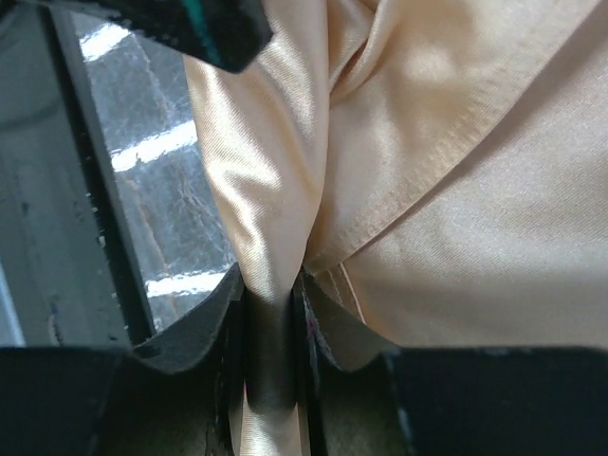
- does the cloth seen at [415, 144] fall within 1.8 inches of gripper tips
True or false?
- False
